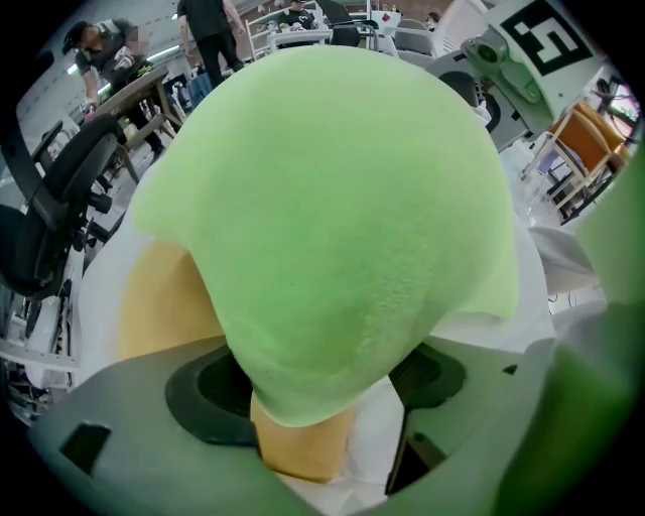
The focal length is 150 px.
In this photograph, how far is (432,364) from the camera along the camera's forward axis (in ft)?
0.263
